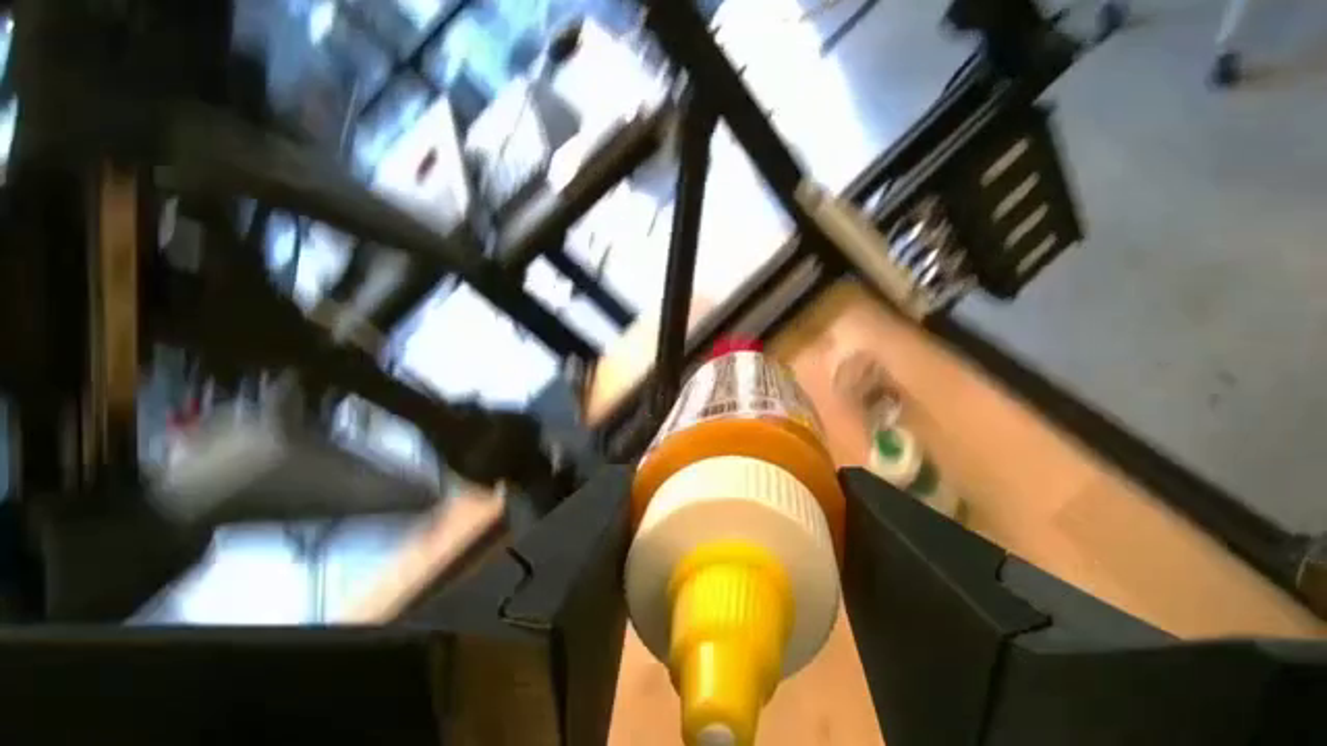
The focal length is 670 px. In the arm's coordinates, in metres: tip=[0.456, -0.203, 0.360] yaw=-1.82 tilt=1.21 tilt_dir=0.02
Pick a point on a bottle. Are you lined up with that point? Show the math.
Bottle: pixel (730, 448)
Going straight down, the gripper lands at: (731, 496)
Offset right in the picture ≈ 0.007 m
Offset up in the picture ≈ -0.001 m
Picture right, in the arm's axes = (cos(yaw), sin(yaw)) = (cos(-1.82), sin(-1.82)) = (-0.247, -0.969)
Picture up, in the arm's axes = (-sin(yaw), cos(yaw)) = (0.969, -0.247)
Move = offset right × picture right + offset up × picture up = 0.007 × (-0.247, -0.969) + (-0.001) × (0.969, -0.247) = (-0.003, -0.007) m
Target = tip + move = (0.456, -0.203) + (-0.003, -0.007) = (0.453, -0.210) m
Length of the move = √((-0.003)² + (-0.007)²) = 0.008 m
Lined up (within 0.02 m)? 0.008 < 0.02, so yes
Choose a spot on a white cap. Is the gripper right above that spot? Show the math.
White cap: pixel (662, 541)
Going straight down, the gripper lands at: (731, 496)
Offset right in the picture ≈ 0.001 m
Offset up in the picture ≈ -0.019 m
Picture right, in the arm's axes = (cos(yaw), sin(yaw)) = (cos(-1.82), sin(-1.82)) = (-0.247, -0.969)
Picture up, in the arm's axes = (-sin(yaw), cos(yaw)) = (0.969, -0.247)
Move = offset right × picture right + offset up × picture up = 0.001 × (-0.247, -0.969) + (-0.019) × (0.969, -0.247) = (-0.019, 0.004) m
Target = tip + move = (0.456, -0.203) + (-0.019, 0.004) = (0.437, -0.199) m
Length of the move = √((-0.019)² + 0.004²) = 0.019 m
Lined up (within 0.02 m)? 0.019 < 0.02, so yes
